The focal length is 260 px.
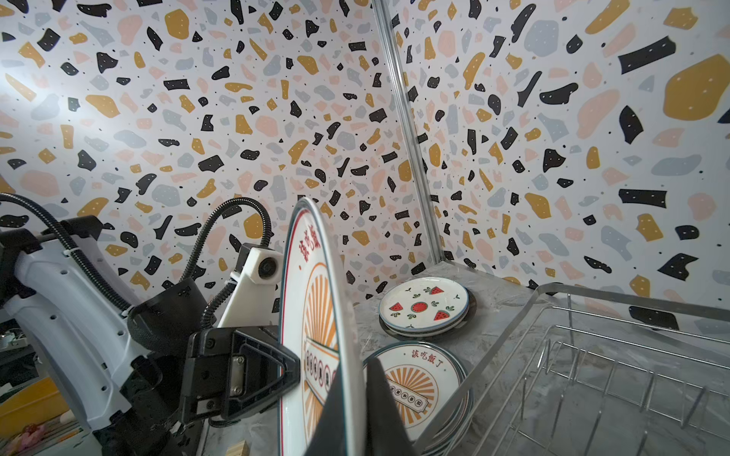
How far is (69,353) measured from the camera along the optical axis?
11.63 inches

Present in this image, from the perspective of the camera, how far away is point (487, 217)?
682 millimetres

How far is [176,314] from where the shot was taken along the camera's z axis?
0.875ft

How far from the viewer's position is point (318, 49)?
737 millimetres

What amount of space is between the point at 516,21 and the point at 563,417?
23.68 inches

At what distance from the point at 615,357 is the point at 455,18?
67.5cm

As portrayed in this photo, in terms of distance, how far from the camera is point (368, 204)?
0.829 m

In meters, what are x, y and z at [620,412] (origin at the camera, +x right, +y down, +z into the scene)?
(0.316, 0.214, 0.324)

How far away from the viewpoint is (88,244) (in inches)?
12.22

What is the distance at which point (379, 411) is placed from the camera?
6.8 centimetres

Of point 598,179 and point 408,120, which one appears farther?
point 408,120

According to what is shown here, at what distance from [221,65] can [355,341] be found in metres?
0.824

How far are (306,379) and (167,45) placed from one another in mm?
823

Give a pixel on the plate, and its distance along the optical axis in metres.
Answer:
[312, 315], 0.163 metres

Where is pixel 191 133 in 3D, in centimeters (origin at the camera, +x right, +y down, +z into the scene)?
(-45.1, -23.0, 65.0)

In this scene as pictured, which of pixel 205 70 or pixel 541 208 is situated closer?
pixel 541 208

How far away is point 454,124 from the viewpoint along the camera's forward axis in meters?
0.678

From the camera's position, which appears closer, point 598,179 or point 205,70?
point 598,179
